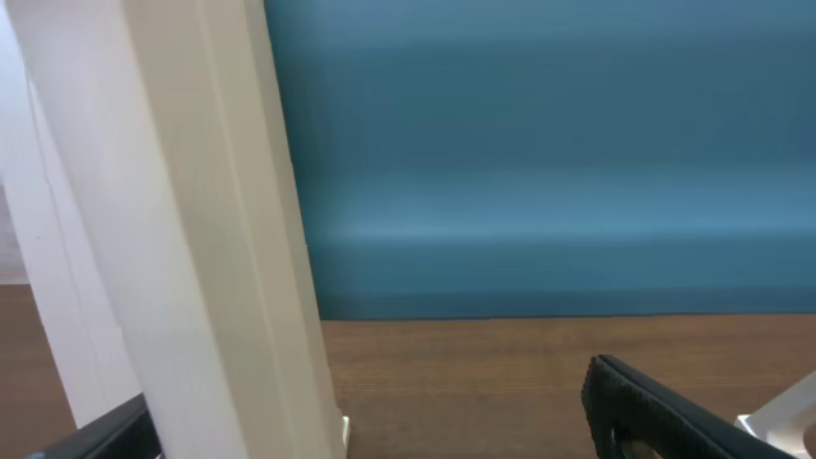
Distance of the white leg @ (778, 425) from the gripper fingertips? I need it in cm.

27.6

